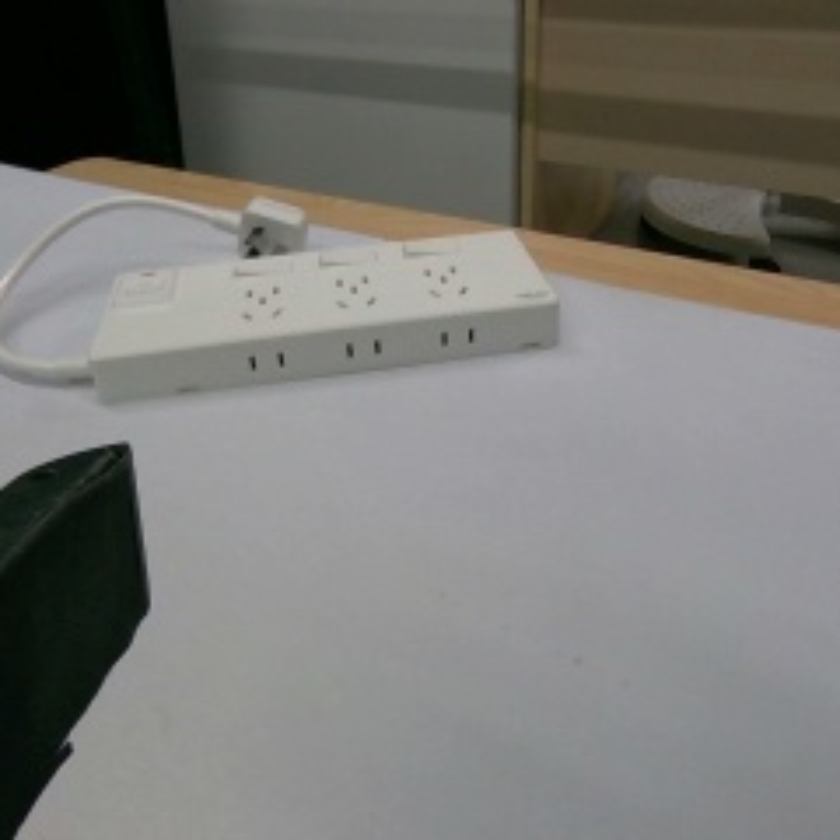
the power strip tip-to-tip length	209 millimeters.
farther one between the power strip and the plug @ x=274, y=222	The plug.
